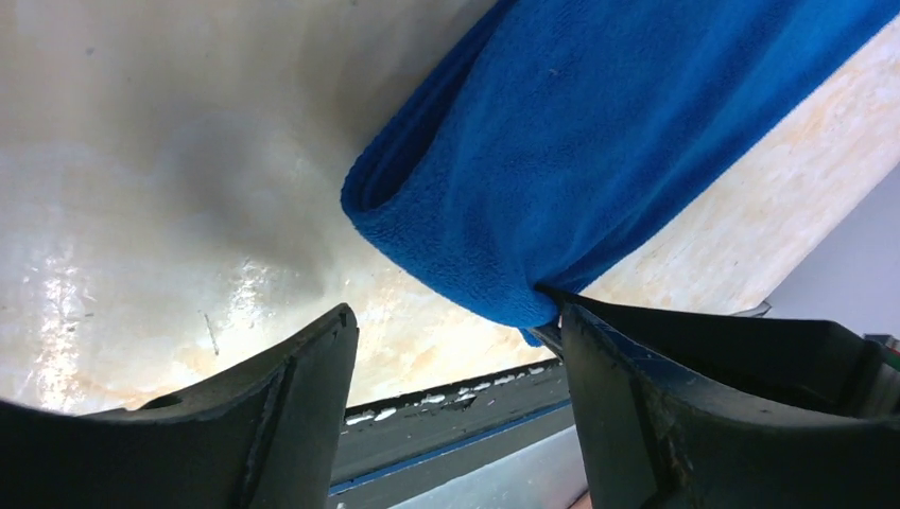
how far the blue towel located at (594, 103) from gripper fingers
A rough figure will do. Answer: 8 centimetres
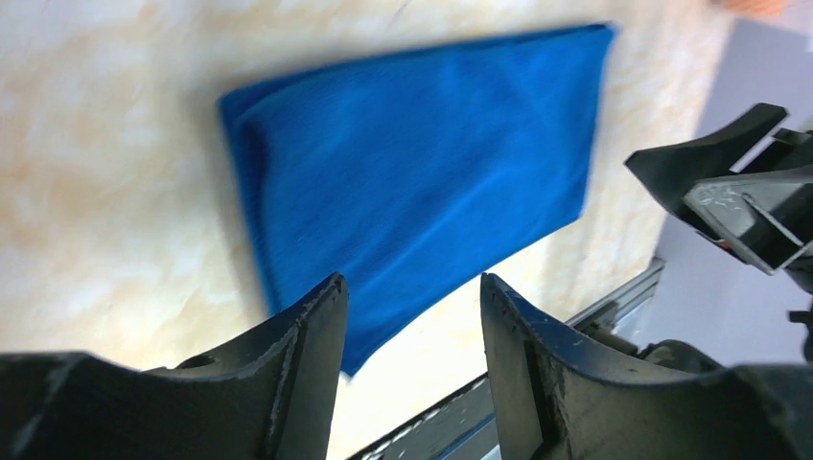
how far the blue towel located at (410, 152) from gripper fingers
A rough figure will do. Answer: 10 centimetres
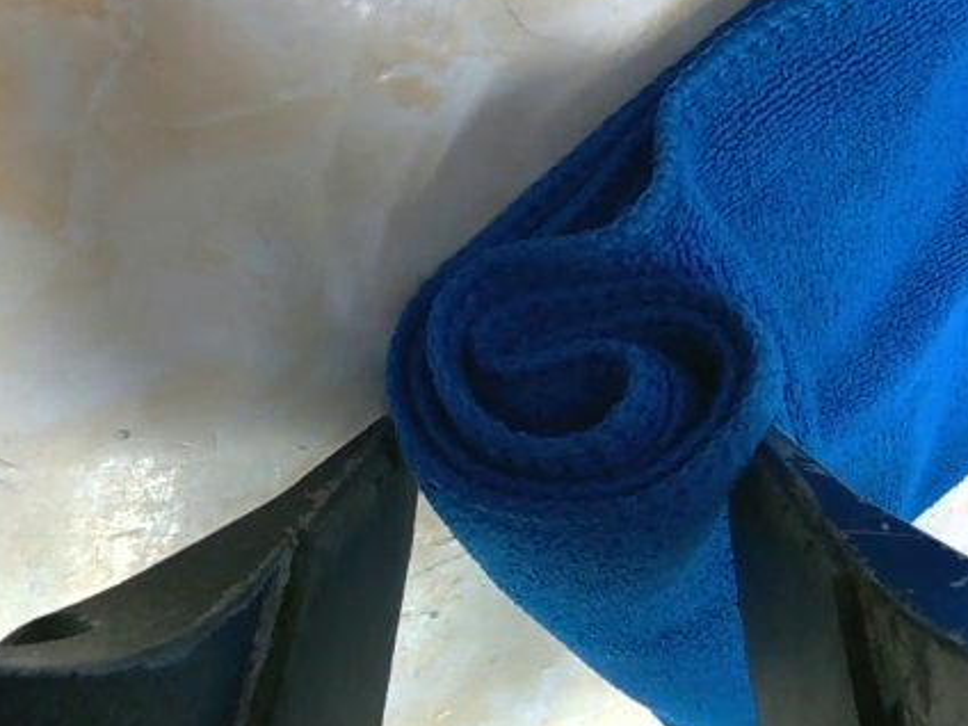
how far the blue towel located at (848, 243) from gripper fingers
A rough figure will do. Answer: 6 centimetres
